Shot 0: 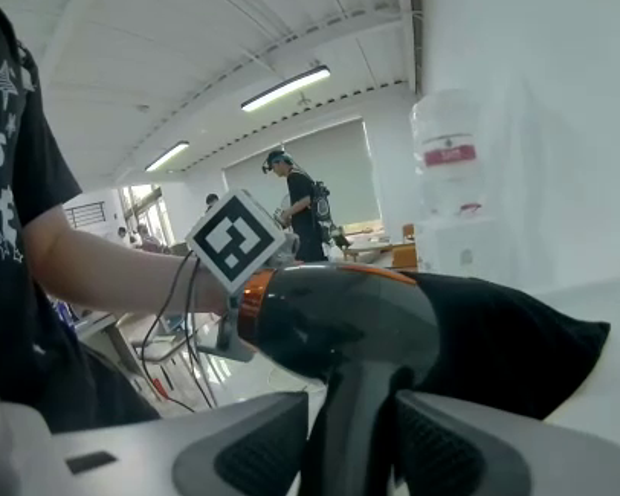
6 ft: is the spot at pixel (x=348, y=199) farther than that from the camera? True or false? True
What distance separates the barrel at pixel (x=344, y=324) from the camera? About 0.3 ft
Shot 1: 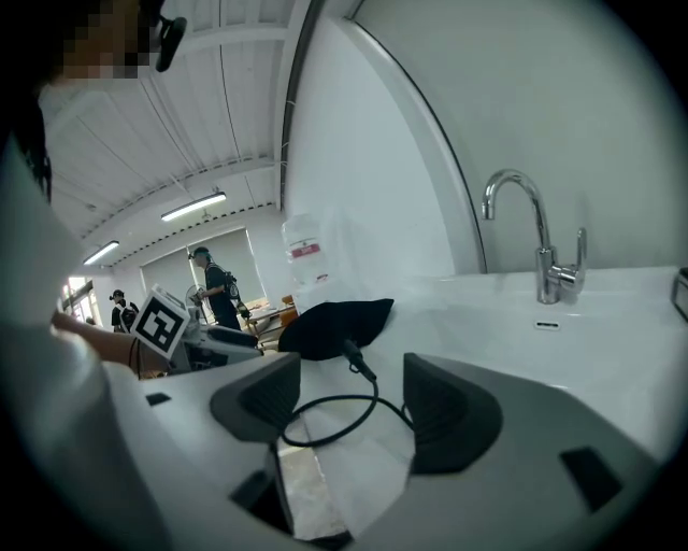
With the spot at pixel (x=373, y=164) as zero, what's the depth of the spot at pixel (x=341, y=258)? About 2.1 ft
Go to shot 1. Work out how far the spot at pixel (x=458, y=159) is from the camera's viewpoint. About 1.4 ft
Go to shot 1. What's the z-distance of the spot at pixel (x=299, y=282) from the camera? About 3.7 ft
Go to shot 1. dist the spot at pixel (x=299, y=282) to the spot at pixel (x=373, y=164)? About 2.9 ft
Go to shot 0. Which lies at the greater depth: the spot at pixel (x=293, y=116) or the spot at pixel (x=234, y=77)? The spot at pixel (x=293, y=116)
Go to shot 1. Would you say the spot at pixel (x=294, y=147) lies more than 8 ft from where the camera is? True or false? False
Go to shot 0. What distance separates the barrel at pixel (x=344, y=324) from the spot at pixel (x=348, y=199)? About 14.2 ft
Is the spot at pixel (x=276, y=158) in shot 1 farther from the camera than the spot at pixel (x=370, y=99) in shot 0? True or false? False
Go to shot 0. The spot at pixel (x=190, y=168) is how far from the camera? About 17.6 ft
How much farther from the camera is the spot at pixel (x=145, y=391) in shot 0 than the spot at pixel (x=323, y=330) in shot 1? 3.7 ft
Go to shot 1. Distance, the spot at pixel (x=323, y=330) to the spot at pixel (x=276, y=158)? About 8.9 ft
